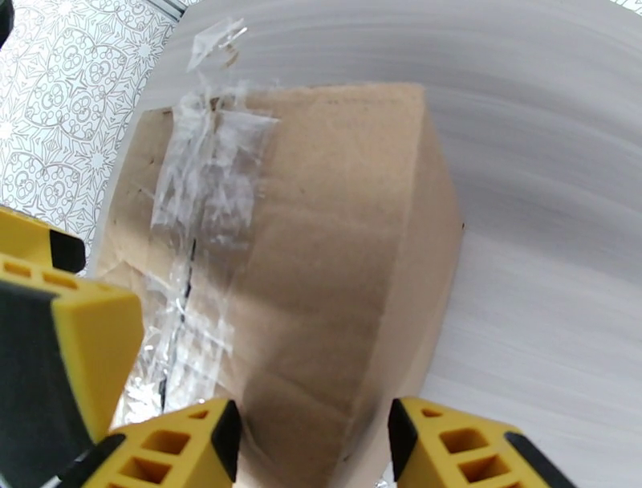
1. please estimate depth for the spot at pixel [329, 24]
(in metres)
The camera is 0.296 m from the spot at pixel [329, 24].
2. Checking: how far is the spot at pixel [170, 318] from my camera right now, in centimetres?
10.7 cm, roughly.
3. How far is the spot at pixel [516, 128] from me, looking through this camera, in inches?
About 8.0 in.
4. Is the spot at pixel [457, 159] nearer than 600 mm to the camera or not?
Yep
